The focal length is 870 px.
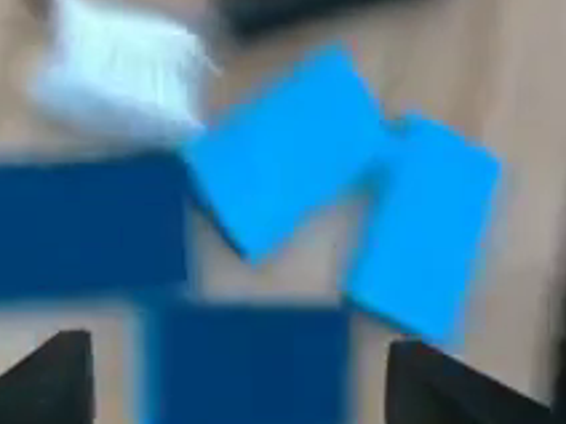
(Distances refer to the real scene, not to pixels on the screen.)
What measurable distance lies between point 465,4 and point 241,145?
0.567ft

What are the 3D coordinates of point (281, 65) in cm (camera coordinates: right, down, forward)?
(-0.2, -7.2, 43.0)

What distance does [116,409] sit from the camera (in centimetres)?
37.2

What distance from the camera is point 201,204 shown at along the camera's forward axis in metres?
0.40

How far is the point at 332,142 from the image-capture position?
424 mm

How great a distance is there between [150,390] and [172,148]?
10.8 centimetres

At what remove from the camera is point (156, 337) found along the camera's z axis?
0.37 metres

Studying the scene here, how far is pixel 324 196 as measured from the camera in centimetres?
41.9

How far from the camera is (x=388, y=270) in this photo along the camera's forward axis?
16.98 inches

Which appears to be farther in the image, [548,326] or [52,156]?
[548,326]

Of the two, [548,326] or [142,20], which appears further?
[548,326]

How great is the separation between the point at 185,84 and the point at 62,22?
0.188 ft

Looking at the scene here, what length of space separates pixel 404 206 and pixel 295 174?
0.207ft

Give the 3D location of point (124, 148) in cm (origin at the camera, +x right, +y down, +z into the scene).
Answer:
(-7.1, -2.8, 37.9)

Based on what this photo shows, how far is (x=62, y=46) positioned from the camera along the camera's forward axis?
34.8cm

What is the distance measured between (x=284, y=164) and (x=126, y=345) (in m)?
0.11

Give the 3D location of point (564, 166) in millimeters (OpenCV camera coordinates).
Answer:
(158, -26, 515)

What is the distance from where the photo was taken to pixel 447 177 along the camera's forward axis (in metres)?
0.46

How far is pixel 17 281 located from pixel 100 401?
0.07 m

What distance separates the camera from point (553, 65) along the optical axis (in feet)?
1.71
